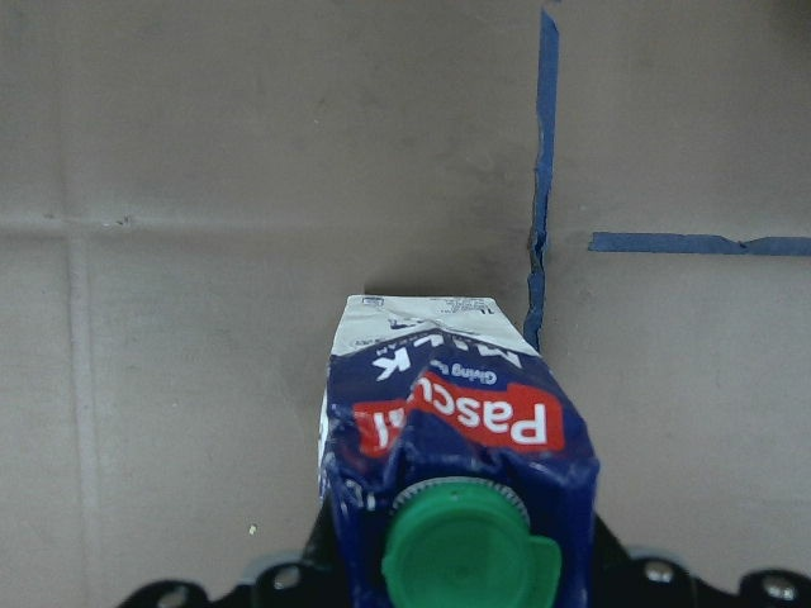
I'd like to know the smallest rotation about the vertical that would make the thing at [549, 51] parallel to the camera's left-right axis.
89 degrees.
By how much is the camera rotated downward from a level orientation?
80 degrees.
